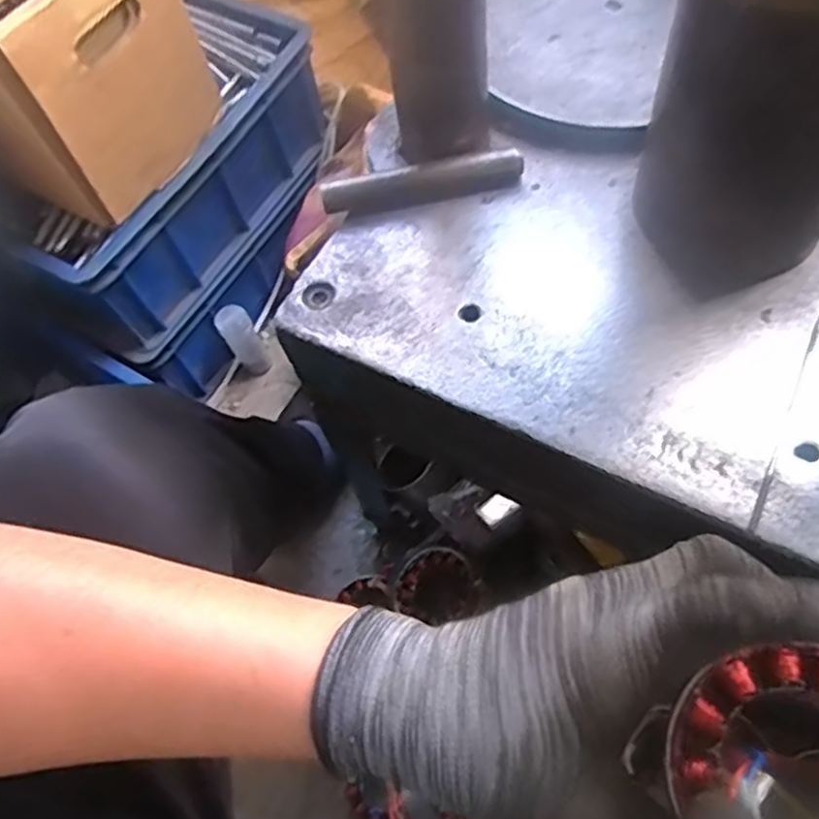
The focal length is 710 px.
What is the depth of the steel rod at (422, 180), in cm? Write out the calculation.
Opposite edges: (321, 202), (524, 165)
Real size ≈ 14.5 cm
Size in pixels = √((524 - 321)² + (202 - 165)²) = 206 px
Depth = focal length × real size / size in pixels = 710 × 14.5 / 206 = 50.0 cm
